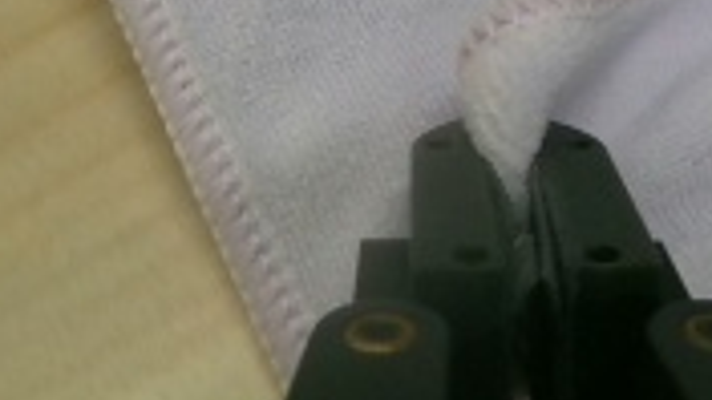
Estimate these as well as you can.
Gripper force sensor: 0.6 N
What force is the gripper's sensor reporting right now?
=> 0.6 N
I'd like to know which is nearer the camera: pixel (127, 280) or pixel (479, 309).
=> pixel (479, 309)
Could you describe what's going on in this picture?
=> A black two-fingered gripper is pinching a fold of pale, whitish-lavender cloth. The cloth has a stitched edge and lies on a light wood-coloured surface, which shows on the left.
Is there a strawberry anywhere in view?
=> No, there isn't.
How far is it from the hem located at (499, 82) over to pixel (479, 309)? Report lengths in centimeters. Round it.
=> roughly 4 centimetres
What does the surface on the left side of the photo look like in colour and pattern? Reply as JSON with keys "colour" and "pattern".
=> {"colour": "light yellowish tan", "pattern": "faint wood-like grain"}
how about the hem located at (499, 82), is it farther than 7 centimetres from the camera
=> yes
